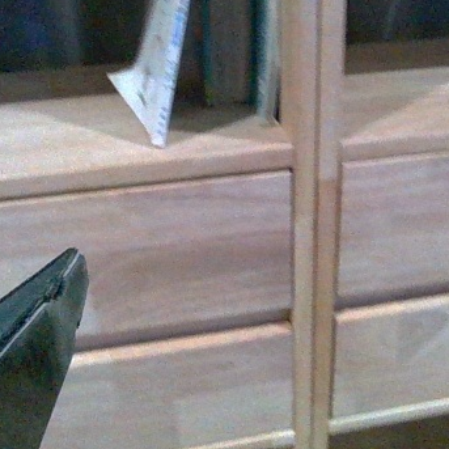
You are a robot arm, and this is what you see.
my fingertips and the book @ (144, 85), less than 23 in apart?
yes
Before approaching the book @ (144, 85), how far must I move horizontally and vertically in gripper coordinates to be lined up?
3.5 in to the left, 3.6 in down
